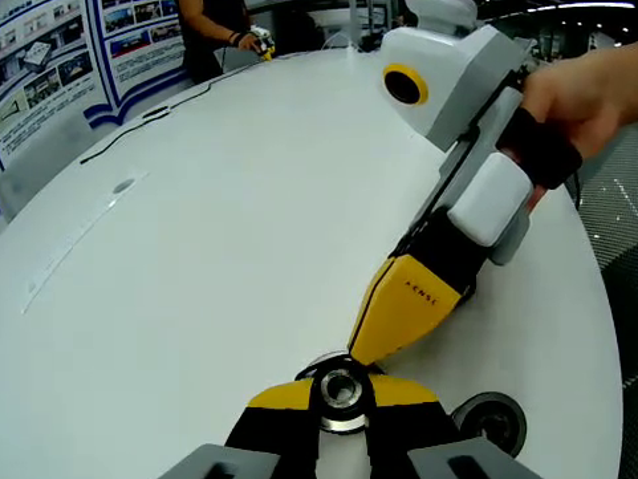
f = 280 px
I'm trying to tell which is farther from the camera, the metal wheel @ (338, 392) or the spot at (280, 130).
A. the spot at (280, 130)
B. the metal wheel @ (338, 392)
A

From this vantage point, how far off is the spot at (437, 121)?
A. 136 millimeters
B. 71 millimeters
A

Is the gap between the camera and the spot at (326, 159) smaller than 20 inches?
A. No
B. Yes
B

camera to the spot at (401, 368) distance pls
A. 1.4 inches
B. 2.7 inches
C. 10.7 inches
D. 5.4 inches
D

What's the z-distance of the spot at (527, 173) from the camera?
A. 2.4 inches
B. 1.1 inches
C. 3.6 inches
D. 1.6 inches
C

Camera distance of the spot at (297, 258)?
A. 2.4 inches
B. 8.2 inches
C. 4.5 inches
B

